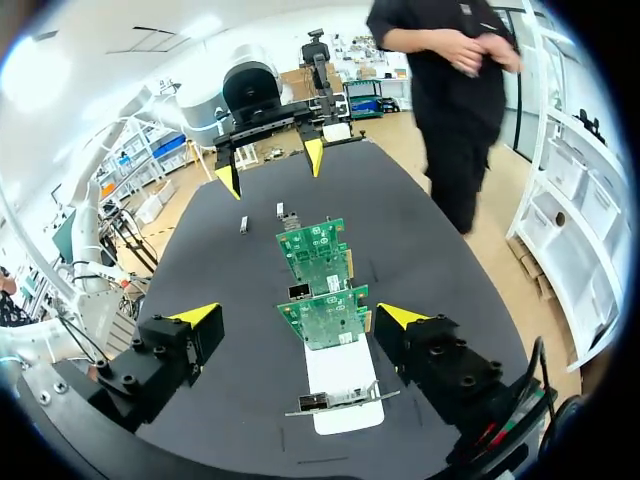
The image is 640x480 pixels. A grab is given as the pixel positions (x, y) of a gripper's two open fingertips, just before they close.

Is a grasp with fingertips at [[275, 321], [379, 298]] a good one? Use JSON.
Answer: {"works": true}

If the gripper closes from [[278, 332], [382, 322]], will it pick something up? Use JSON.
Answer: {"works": false, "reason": "slips"}

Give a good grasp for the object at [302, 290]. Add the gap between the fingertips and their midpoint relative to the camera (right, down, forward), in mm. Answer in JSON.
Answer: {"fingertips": [[276, 315], [379, 300]], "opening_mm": 83, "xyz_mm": [16, 60, 157]}

